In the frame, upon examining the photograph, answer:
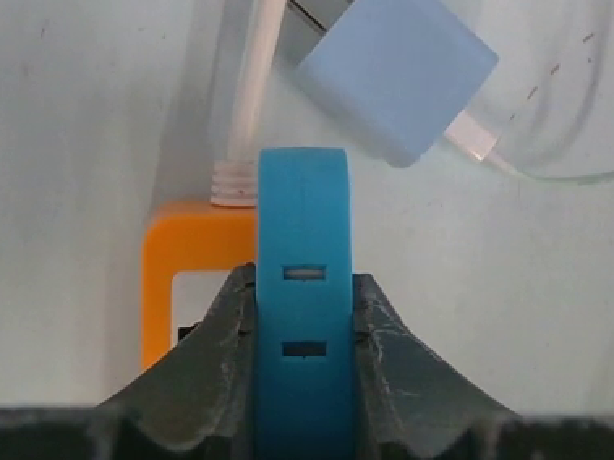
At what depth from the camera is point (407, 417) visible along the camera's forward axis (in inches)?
2.97

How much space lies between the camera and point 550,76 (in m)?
0.221

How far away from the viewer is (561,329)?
0.762 feet

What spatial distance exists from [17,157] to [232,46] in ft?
0.226

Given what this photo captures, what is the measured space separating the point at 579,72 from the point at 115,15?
146 millimetres

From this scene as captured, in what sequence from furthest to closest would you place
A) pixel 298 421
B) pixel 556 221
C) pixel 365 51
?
pixel 556 221 → pixel 365 51 → pixel 298 421

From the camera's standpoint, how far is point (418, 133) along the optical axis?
0.619ft

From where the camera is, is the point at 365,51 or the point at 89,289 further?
the point at 89,289

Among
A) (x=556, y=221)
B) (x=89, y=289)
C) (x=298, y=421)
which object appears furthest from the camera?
(x=556, y=221)

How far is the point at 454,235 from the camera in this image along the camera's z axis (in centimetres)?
22.2

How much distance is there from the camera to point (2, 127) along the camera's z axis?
0.195 m

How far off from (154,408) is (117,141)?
135mm

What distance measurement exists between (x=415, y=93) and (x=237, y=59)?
0.178 ft

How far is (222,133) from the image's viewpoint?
0.674ft

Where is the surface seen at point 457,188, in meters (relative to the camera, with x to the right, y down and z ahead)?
(0.048, -0.013, 0.220)

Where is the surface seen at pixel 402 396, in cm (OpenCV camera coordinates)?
(1.1, 1.9, 8.2)

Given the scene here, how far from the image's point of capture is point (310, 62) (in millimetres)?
183

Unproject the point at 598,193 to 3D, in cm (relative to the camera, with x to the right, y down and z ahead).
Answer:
(9.7, -1.2, 22.9)

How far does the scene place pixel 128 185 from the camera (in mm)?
203

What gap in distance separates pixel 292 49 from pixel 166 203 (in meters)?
0.059

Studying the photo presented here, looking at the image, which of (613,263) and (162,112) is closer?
(162,112)

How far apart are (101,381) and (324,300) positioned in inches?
4.61

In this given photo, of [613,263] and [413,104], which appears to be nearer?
[413,104]
